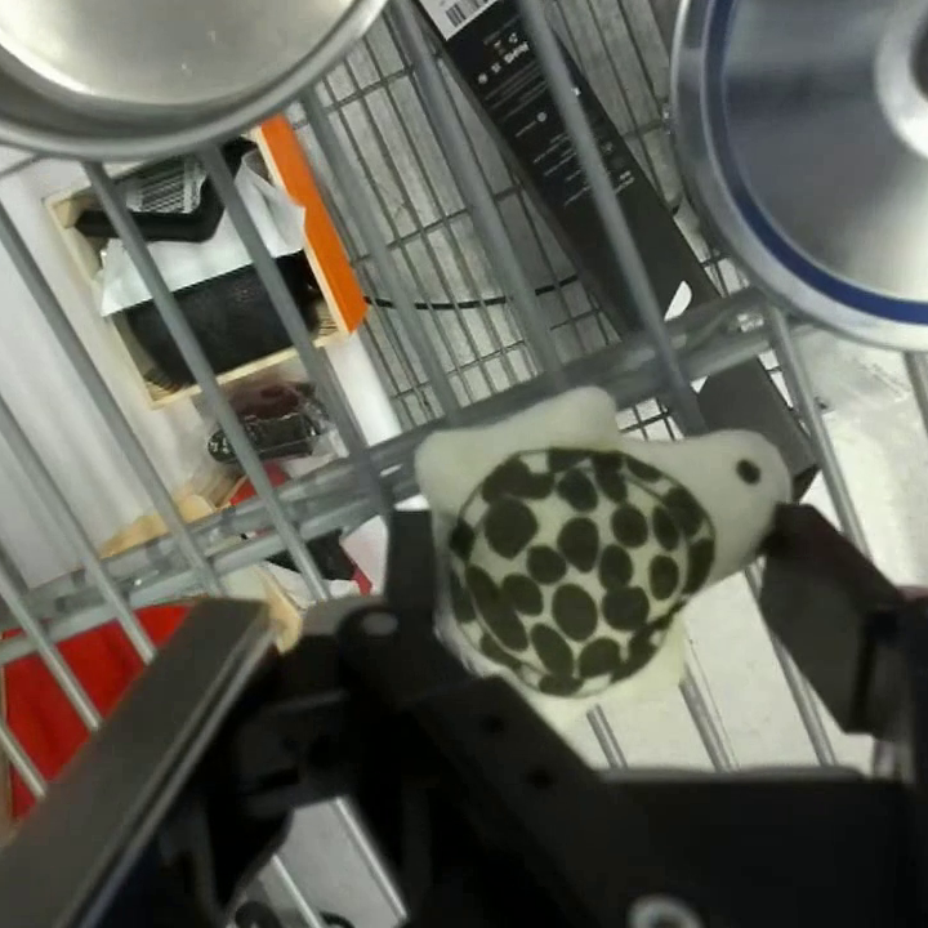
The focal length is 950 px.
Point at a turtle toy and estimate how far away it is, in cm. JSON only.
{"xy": [593, 523], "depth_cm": 15.4}
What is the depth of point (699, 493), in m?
0.160
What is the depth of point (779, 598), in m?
0.164
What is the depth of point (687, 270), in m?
0.652
